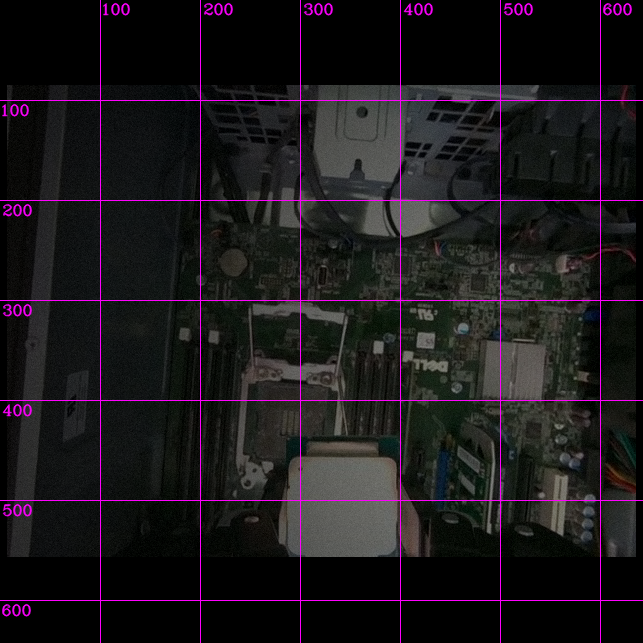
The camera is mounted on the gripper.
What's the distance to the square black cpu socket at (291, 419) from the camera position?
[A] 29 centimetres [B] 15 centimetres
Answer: [A]
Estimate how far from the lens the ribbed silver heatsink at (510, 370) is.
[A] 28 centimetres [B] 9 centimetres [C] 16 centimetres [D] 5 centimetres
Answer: [A]
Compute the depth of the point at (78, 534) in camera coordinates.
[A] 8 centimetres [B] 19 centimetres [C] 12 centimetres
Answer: [B]
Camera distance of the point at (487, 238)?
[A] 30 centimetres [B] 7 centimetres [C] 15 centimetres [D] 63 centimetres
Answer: [A]
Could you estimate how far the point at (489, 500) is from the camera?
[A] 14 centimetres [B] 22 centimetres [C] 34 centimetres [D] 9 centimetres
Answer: [B]
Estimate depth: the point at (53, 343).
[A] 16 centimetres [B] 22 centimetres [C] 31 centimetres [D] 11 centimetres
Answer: [A]
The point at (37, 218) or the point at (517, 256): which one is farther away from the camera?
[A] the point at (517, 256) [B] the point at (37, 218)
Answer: [A]
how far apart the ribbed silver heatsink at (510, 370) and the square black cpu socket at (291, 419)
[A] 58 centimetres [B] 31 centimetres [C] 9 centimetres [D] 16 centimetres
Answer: [D]
